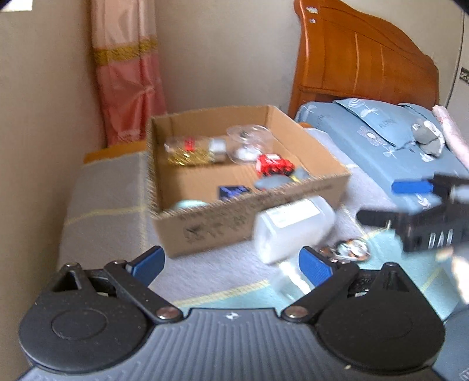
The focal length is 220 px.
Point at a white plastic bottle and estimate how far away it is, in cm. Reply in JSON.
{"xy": [287, 228], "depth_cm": 21.4}
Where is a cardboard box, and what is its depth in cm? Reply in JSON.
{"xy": [223, 222], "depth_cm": 22.8}
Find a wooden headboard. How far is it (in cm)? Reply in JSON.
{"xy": [352, 53], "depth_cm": 86.9}
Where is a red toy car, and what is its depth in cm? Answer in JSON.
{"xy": [269, 164], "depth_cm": 31.1}
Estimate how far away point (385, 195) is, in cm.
35.4
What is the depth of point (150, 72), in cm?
62.3
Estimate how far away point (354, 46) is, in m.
0.85
